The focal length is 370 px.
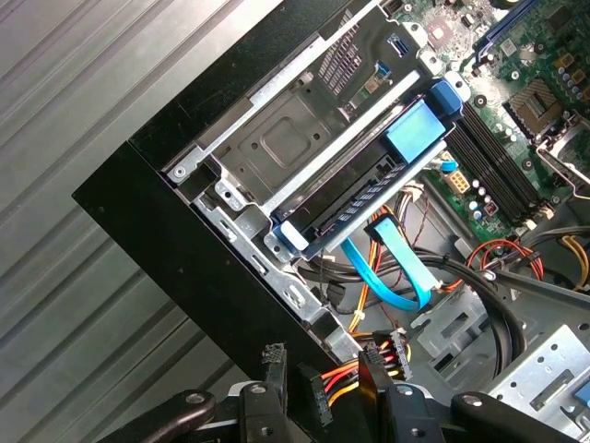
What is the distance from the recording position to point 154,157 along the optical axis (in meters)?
0.161

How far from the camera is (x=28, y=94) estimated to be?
315 mm

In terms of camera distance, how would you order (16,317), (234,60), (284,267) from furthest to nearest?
(16,317) > (284,267) > (234,60)

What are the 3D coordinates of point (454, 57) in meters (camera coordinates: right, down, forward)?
(0.145, -0.153, 0.329)

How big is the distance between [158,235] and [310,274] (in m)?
0.148

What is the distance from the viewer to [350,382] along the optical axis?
0.561 feet

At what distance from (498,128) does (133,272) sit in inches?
14.42

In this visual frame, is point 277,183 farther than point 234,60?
Yes

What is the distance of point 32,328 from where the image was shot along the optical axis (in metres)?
0.333

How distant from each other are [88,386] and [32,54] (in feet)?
0.994

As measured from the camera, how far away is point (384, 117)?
19.3 centimetres

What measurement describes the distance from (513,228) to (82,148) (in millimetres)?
406

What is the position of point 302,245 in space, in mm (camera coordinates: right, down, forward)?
(4, 10, 181)

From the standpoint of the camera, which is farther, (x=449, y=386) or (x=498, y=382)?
(x=449, y=386)

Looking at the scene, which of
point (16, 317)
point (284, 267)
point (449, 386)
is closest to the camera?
point (284, 267)

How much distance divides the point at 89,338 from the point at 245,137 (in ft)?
0.779

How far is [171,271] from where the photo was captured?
16.6 cm

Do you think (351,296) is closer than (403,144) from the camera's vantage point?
No

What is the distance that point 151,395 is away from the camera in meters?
0.349

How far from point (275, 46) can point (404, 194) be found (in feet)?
0.679

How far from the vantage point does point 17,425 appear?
1.111 feet

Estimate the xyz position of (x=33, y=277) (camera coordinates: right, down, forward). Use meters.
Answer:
(-0.239, 0.047, 0.329)

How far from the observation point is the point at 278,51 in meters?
0.161
